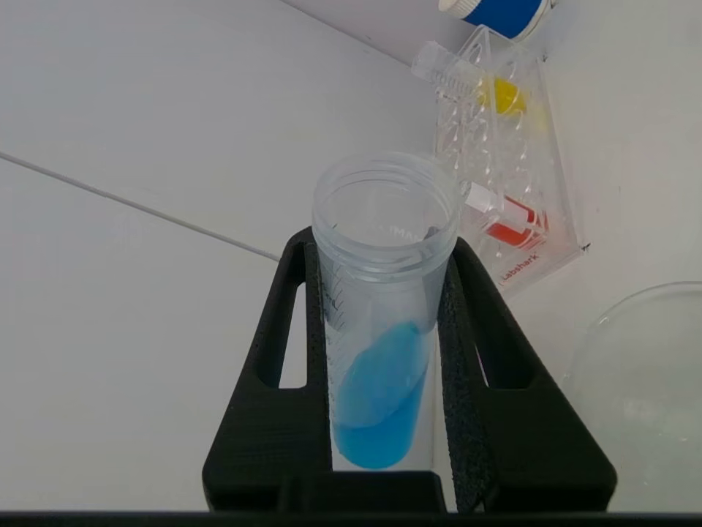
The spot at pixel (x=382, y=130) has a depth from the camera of 58.0 cm.
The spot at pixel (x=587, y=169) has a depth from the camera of 36.3 cm.
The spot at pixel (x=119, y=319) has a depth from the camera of 35.4 cm.
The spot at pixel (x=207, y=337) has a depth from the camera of 37.5 cm.
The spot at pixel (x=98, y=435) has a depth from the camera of 31.1 cm.
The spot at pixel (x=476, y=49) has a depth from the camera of 46.2 cm.
